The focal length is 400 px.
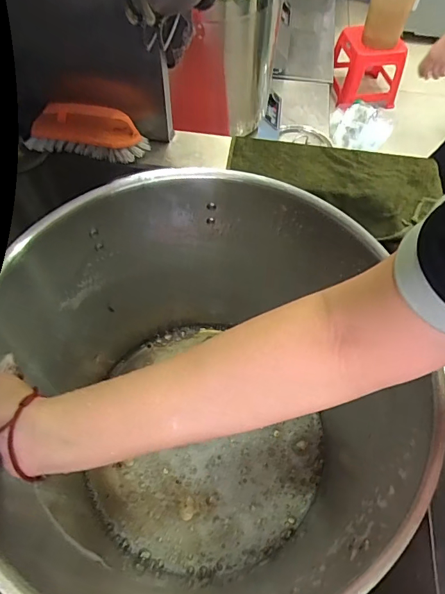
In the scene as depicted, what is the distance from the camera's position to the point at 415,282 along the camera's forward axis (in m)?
0.20

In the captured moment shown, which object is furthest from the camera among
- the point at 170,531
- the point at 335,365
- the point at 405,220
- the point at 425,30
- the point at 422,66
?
the point at 425,30

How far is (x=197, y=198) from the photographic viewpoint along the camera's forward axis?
47.6cm

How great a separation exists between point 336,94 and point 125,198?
1.79m

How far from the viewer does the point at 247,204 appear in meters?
0.47

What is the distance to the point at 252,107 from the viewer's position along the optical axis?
4.056 ft

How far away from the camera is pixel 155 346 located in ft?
2.49

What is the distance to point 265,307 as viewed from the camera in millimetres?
611

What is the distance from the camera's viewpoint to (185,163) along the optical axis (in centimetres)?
59.6

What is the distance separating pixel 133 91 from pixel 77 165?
0.13 metres

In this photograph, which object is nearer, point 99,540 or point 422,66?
point 99,540

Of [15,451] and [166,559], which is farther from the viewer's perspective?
[166,559]

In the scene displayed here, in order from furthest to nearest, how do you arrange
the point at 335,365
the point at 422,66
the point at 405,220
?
the point at 422,66
the point at 405,220
the point at 335,365

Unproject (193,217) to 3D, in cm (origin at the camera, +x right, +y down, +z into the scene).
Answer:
(-3.6, -9.9, 50.2)

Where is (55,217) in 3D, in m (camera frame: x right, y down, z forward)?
(-0.171, -0.081, 0.413)

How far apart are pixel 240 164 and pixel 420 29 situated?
2333mm

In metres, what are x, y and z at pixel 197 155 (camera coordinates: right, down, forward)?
(-0.038, -0.210, 0.600)

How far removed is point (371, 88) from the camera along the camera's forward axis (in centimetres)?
203.7

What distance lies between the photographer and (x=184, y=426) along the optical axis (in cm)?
27.1

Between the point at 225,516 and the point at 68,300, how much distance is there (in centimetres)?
39.6

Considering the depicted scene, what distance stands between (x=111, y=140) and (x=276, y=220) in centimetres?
25.7

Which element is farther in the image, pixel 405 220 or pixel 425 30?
pixel 425 30

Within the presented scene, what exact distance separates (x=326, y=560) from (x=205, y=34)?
101.0 cm
